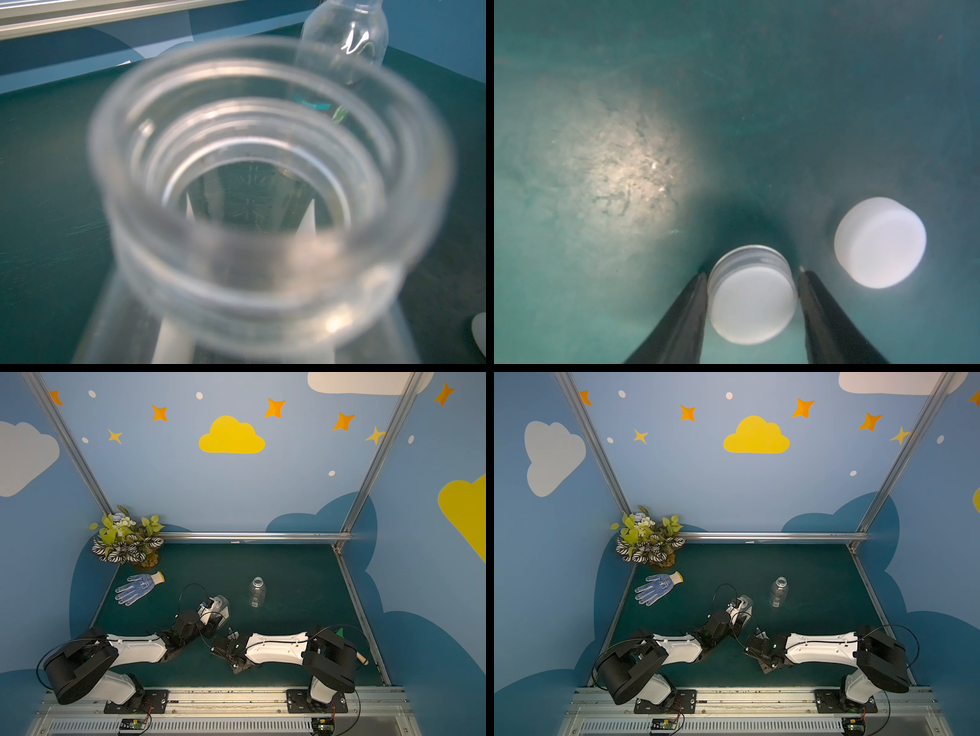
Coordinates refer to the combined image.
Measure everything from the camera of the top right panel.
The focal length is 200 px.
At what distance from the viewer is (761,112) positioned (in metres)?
0.080

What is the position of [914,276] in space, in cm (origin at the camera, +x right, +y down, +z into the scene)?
(9.8, 4.9, 11.0)

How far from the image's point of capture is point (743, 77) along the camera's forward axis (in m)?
0.076

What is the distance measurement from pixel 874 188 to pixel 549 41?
0.450 feet

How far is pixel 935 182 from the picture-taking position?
9.4 centimetres

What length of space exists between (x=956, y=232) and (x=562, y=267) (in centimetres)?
19.1

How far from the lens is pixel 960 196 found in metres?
0.098

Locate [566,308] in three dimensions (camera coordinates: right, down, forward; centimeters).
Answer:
(-7.5, 5.2, 9.8)

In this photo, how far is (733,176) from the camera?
0.283 feet

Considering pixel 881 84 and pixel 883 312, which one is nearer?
pixel 881 84

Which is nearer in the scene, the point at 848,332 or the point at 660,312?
the point at 848,332

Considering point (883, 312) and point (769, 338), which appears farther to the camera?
point (883, 312)

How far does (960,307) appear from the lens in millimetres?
119

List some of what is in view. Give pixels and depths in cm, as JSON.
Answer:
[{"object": "cap", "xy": [753, 309], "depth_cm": 8.6}]

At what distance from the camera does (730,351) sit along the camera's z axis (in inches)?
4.46

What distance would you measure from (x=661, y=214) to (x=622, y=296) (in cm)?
4.2

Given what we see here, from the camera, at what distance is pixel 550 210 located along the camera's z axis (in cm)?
8.5

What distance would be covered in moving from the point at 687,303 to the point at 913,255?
99mm
